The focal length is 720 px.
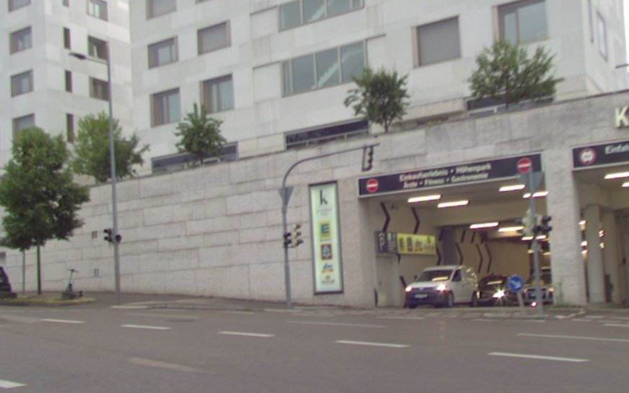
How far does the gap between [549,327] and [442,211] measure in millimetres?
21670

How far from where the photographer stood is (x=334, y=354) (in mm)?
10277

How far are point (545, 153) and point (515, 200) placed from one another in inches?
363

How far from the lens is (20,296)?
33.4 metres

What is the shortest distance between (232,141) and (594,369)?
32259mm

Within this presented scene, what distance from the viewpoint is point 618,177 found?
28571mm

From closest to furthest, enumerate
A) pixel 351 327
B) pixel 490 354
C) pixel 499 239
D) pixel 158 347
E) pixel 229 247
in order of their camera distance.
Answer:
pixel 490 354 < pixel 158 347 < pixel 351 327 < pixel 229 247 < pixel 499 239

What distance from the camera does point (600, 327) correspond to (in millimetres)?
15042

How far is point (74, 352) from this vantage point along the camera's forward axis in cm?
1084

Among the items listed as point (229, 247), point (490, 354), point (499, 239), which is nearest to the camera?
point (490, 354)

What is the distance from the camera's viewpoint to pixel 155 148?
140 ft

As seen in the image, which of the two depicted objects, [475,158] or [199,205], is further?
[199,205]

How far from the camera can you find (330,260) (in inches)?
1188

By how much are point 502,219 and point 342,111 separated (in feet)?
30.9

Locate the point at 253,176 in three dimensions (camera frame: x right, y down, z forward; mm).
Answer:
(-2713, -878, 32519)

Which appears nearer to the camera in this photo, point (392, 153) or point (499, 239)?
point (392, 153)

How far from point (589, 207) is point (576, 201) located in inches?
185

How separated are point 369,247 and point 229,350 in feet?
64.1

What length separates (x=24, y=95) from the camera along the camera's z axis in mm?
49138

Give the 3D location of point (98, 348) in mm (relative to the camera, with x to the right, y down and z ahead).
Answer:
(-3436, 2359, 11391)

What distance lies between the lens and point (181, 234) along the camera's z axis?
113 ft

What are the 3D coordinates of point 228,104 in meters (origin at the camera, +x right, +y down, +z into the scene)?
(-4.80, -4.96, 40.63)

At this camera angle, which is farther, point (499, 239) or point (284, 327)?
point (499, 239)
